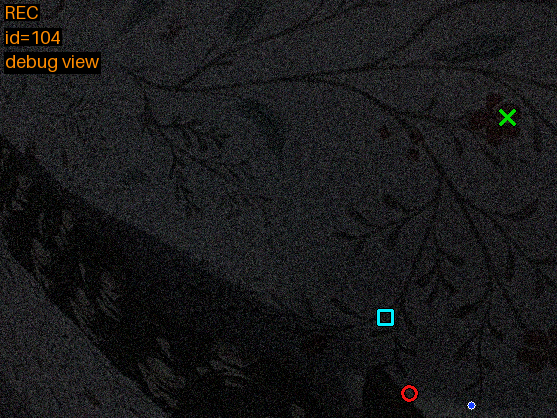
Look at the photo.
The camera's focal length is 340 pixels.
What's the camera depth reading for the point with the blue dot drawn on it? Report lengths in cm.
9.0 cm
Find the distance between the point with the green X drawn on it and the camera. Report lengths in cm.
8.0 cm
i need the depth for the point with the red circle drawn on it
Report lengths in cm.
9.9 cm
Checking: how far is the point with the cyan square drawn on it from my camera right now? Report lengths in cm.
10.0 cm
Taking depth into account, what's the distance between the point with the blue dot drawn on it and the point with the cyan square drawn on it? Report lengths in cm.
4.8 cm
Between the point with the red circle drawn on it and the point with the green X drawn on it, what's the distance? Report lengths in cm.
9.5 cm
